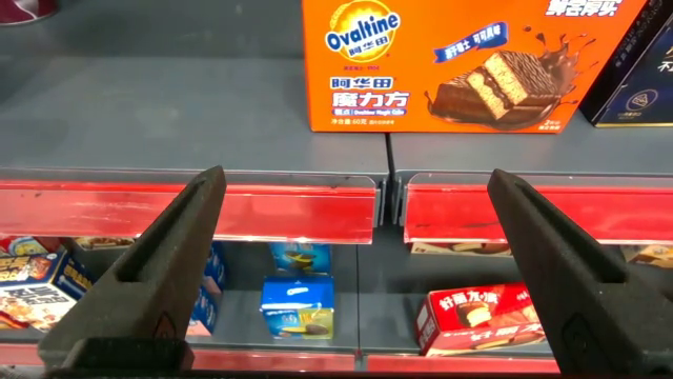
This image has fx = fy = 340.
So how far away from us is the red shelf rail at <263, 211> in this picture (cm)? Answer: 22 cm
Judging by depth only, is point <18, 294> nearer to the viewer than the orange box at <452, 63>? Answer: no
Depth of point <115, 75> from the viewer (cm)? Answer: 29 cm
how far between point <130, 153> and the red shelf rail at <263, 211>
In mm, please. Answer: 102 mm
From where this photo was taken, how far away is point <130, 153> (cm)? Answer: 23 cm
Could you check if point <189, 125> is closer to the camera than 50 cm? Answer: yes
